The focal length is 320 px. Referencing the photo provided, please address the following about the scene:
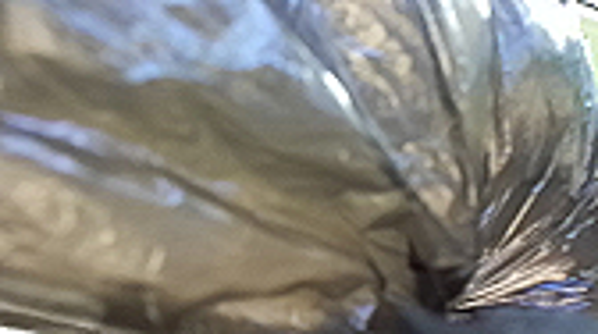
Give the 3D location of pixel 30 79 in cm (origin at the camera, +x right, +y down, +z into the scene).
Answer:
(-7.3, -2.4, 8.7)

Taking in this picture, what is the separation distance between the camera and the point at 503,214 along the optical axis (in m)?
0.134

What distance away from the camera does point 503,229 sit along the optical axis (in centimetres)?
13.5

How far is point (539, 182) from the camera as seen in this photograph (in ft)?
0.441

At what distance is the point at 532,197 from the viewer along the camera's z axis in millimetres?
135

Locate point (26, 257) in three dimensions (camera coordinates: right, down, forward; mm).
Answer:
(-82, 27, 97)

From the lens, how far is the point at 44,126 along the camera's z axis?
0.090 meters

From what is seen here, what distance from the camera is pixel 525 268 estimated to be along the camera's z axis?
0.139m

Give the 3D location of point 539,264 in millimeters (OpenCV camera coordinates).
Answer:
(105, 43, 140)

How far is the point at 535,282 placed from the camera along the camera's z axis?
14.1 centimetres

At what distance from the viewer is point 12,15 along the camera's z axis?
81 mm

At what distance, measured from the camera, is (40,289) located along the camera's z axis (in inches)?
3.97
